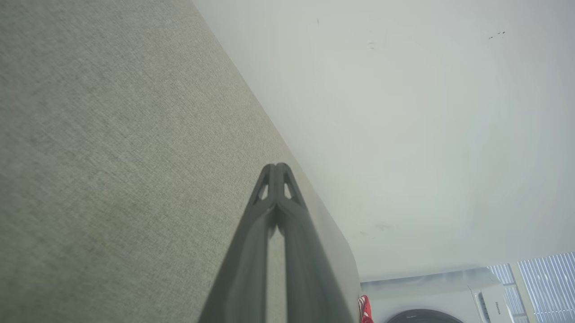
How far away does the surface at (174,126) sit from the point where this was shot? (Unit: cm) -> About 20.5cm
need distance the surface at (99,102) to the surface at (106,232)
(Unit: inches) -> About 3.6in
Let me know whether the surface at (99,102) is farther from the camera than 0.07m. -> Yes
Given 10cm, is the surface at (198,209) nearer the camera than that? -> No
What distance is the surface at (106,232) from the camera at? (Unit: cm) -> About 13.2cm
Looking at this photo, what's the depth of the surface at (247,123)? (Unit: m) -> About 0.337m
